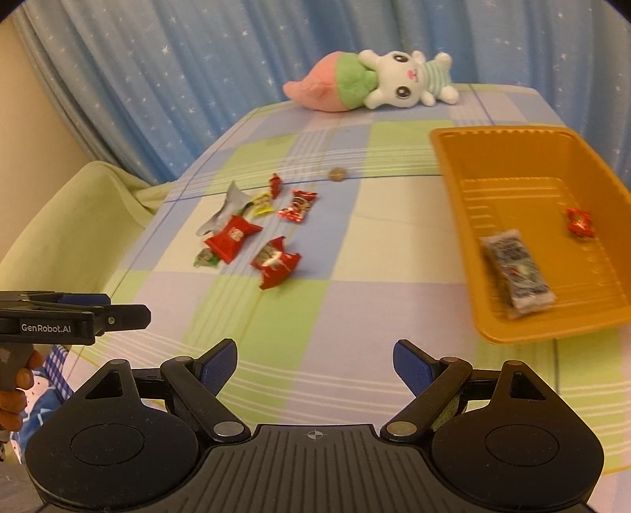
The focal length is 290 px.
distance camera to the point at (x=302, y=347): 26 cm
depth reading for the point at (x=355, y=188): 38 cm
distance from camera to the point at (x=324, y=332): 26 cm
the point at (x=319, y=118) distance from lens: 57 cm
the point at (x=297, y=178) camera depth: 44 cm
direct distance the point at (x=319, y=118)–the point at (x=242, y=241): 37 cm
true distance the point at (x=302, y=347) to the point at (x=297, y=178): 28 cm
